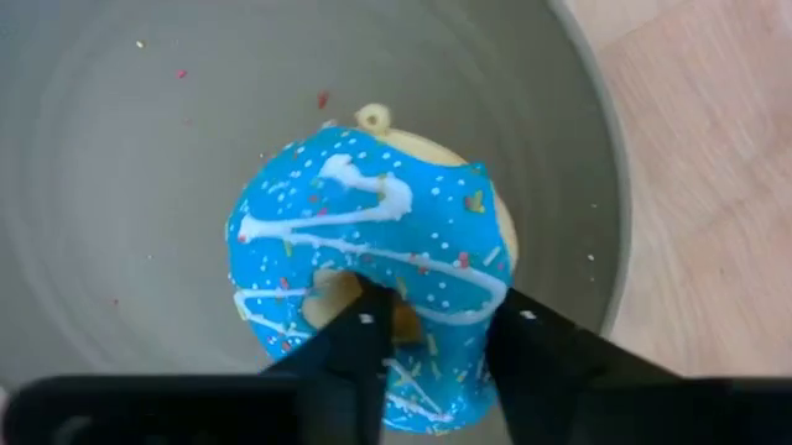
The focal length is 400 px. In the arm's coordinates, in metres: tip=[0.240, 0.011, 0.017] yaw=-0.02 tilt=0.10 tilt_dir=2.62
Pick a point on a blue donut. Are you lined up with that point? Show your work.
Blue donut: pixel (370, 258)
Going straight down, the gripper lands at: (437, 291)
Offset right in the image ≈ -0.015 m
Offset up in the image ≈ 0.018 m
Image right, in the arm's axes = (cos(yaw), sin(yaw)) = (cos(-0.02), sin(-0.02)) = (1.000, -0.020)
Image up, in the arm's axes = (-sin(yaw), cos(yaw)) = (0.020, 1.000)
Move = offset right × image right + offset up × image up = -0.015 × (1.000, -0.020) + 0.018 × (0.020, 1.000) = (-0.015, 0.018) m
Goal = tip + move = (0.240, 0.011) + (-0.015, 0.018) = (0.225, 0.029) m
Distance to move = √((-0.015)² + 0.018²) = 0.023 m
Lined up (within 0.02 m)? 0.023 ≥ 0.02, so no
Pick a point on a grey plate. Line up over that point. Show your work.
Grey plate: pixel (124, 186)
Going straight down, the gripper lands at: (437, 291)
Offset right in the image ≈ -0.100 m
Offset up in the image ≈ 0.024 m
Image right, in the arm's axes = (cos(yaw), sin(yaw)) = (cos(-0.02), sin(-0.02)) = (1.000, -0.020)
Image up, in the arm's axes = (-sin(yaw), cos(yaw)) = (0.020, 1.000)
Move = offset right × image right + offset up × image up = -0.100 × (1.000, -0.020) + 0.024 × (0.020, 1.000) = (-0.100, 0.026) m
Goal = tip + move = (0.240, 0.011) + (-0.100, 0.026) = (0.140, 0.037) m
Distance to move = √((-0.100)² + 0.026²) = 0.103 m
Lined up before moving (within 0.02 m)? 0.103 ≥ 0.02, so no
